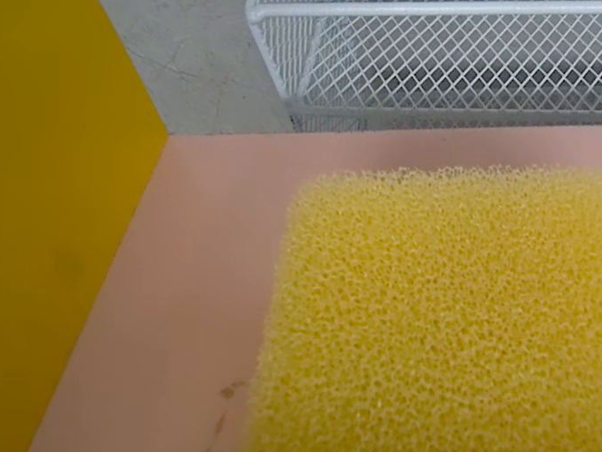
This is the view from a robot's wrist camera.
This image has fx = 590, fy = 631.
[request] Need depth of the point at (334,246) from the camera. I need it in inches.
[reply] 4.7 inches
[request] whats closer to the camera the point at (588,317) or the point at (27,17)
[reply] the point at (588,317)
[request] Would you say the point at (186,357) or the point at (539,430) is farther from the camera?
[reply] the point at (186,357)
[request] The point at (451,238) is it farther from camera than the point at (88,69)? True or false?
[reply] false
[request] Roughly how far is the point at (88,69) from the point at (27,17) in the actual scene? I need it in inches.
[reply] 0.8 inches
